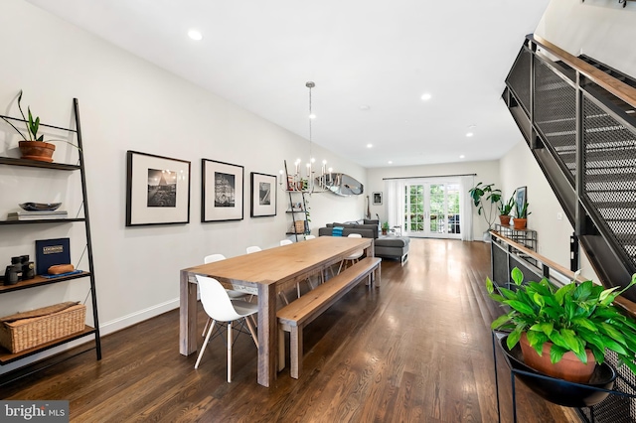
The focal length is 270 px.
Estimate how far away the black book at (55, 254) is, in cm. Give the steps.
Opposite edges: (47, 239), (47, 274)
Physical span ≈ 28.8 cm
Apparent span = 274 - 239 = 35 px
Distance = focal length * physical span / apparent span = 270 * 28.8 / 35 = 222.2 cm
